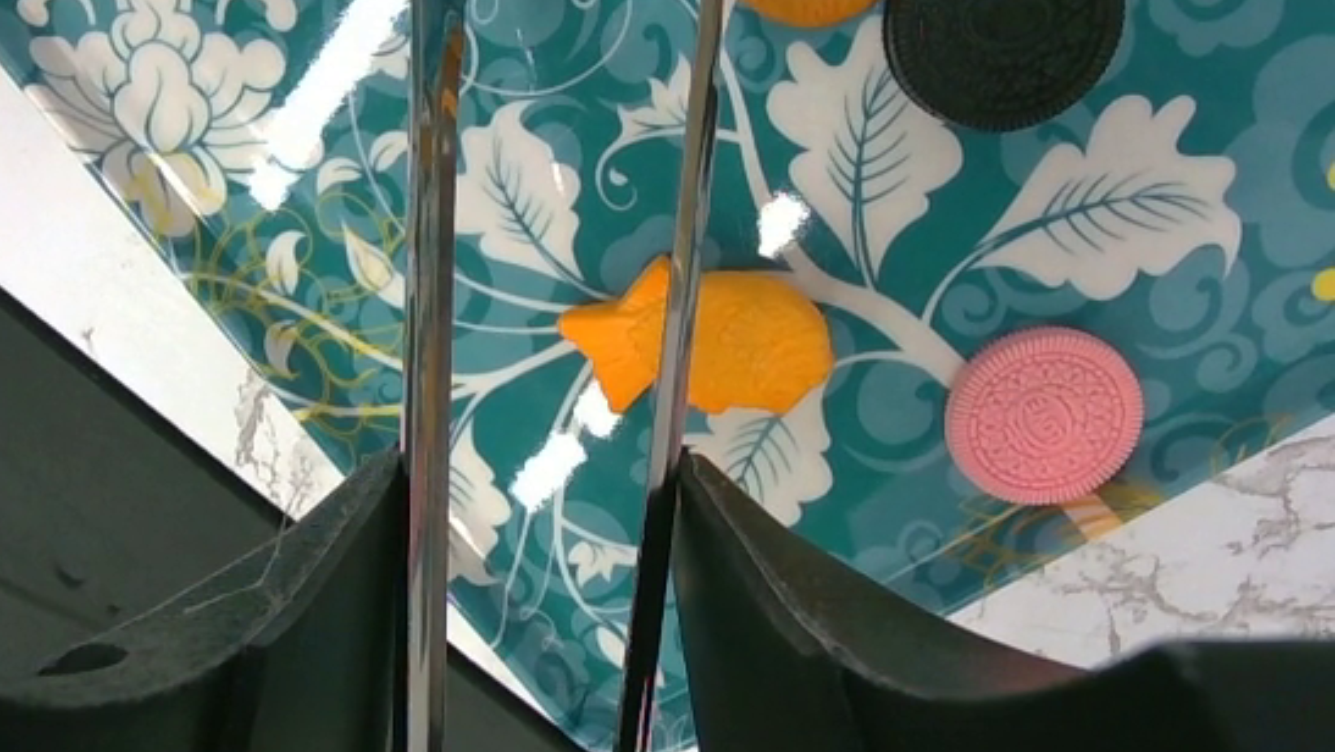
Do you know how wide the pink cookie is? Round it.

4cm

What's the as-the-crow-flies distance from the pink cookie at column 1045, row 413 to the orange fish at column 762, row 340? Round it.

7cm

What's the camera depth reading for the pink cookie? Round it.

23cm

